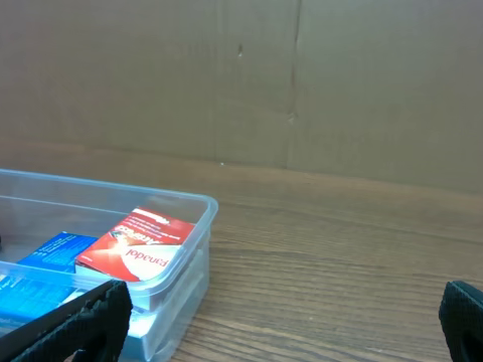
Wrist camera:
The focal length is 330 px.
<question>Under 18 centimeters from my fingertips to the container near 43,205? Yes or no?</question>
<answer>no</answer>
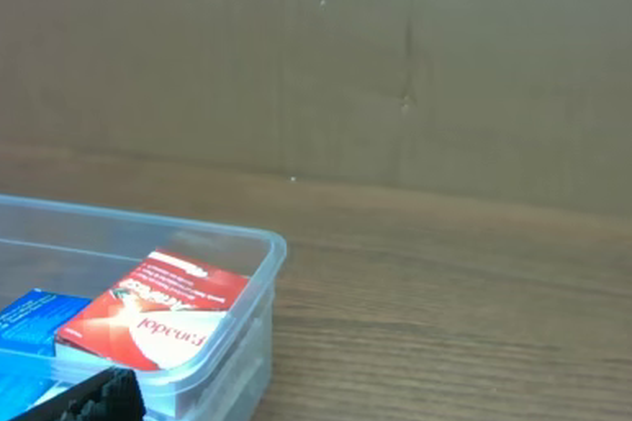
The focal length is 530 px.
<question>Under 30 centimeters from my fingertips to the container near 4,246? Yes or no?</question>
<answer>no</answer>
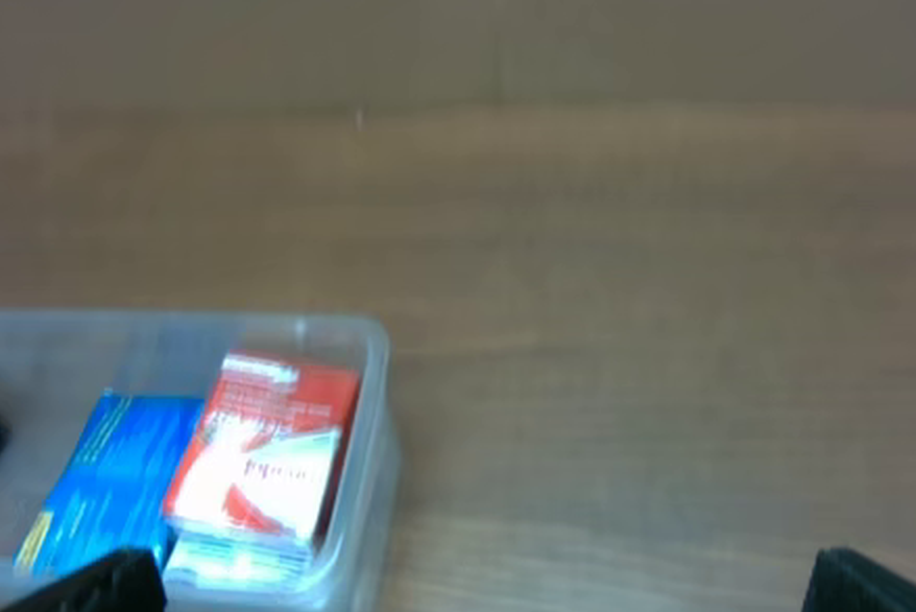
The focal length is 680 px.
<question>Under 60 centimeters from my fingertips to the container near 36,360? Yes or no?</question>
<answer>yes</answer>
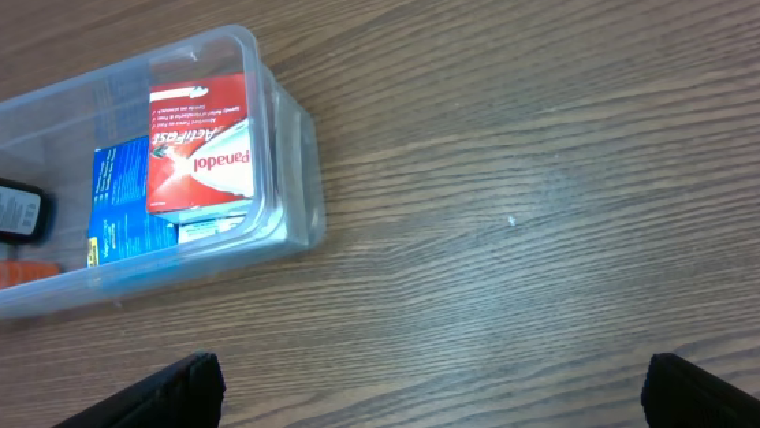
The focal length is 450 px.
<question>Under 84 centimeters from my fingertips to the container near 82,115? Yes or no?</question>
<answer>yes</answer>
